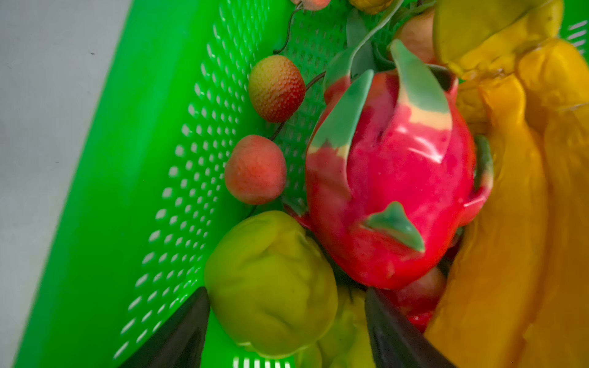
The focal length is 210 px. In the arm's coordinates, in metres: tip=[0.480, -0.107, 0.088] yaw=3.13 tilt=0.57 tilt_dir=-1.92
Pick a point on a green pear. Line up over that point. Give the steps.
Green pear: pixel (271, 284)
Spot straight below the gripper: (287, 301)
Offset right in the image ~ -0.008 m
Offset up in the image ~ 0.009 m
Image right, in the arm's axes = (cos(yaw), sin(yaw)) = (cos(3.13), sin(3.13)) = (-1.000, 0.012)
Image up, in the arm's axes = (-sin(yaw), cos(yaw)) = (-0.012, -1.000)
Move = offset right * image right + offset up * image up = -0.008 * (-1.000, 0.012) + 0.009 * (-0.012, -1.000) = (0.008, -0.009) m
Target = tip + move = (0.480, -0.107) + (0.008, -0.009) = (0.488, -0.116) m
Length of the move = sqrt(0.008**2 + (-0.009)**2) = 0.012 m
Lined up already (within 0.02 m)? 0.012 < 0.02, so yes
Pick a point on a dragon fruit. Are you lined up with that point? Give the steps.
Dragon fruit: pixel (392, 178)
Spot straight below the gripper: (287, 301)
Offset right in the image ~ 0.038 m
Offset up in the image ~ 0.050 m
Image right, in the arm's axes = (cos(yaw), sin(yaw)) = (cos(3.13), sin(3.13)) = (-1.000, 0.012)
Image up, in the arm's axes = (-sin(yaw), cos(yaw)) = (-0.012, -1.000)
Move = offset right * image right + offset up * image up = 0.038 * (-1.000, 0.012) + 0.050 * (-0.012, -1.000) = (-0.039, -0.050) m
Target = tip + move = (0.480, -0.107) + (-0.039, -0.050) = (0.441, -0.157) m
Length of the move = sqrt((-0.039)**2 + (-0.050)**2) = 0.063 m
Lined up (within 0.02 m)? 0.063 >= 0.02, so no
